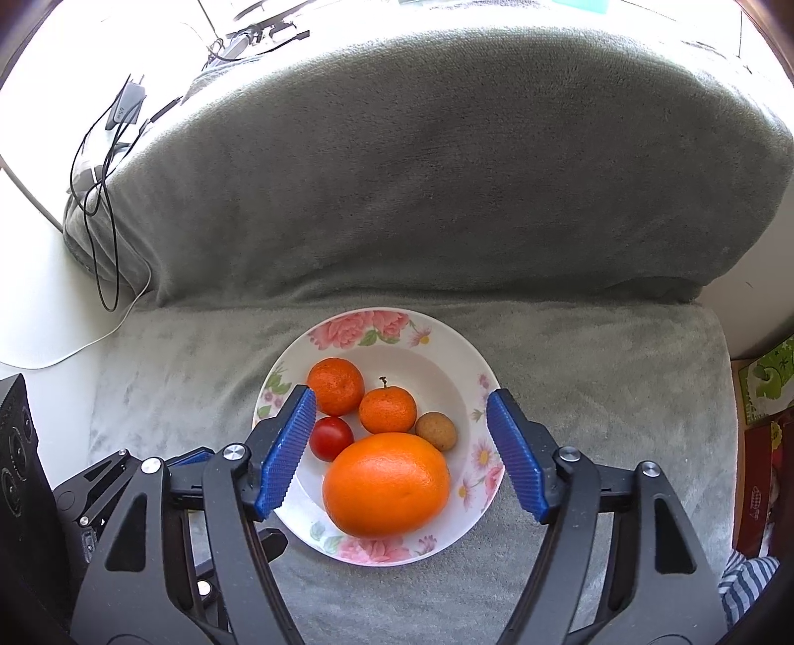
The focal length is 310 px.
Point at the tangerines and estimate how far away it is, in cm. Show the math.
Pixel: (387, 410)
Opposite edges: (364, 396), (412, 426)
Size in pixels = sqrt((412 - 364)**2 + (426 - 396)**2) = 57 px
Real size ~ 3.6 cm
Depth = focal length * real size / size in pixels = 310 * 3.6 / 57 = 19.6 cm
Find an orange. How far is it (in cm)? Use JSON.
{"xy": [386, 484], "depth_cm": 13.4}
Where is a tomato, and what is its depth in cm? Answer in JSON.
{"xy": [331, 438], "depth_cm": 18.4}
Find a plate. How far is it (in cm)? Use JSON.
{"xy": [477, 392], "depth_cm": 18.4}
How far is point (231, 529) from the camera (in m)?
0.04
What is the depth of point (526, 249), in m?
0.19
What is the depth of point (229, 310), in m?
0.30
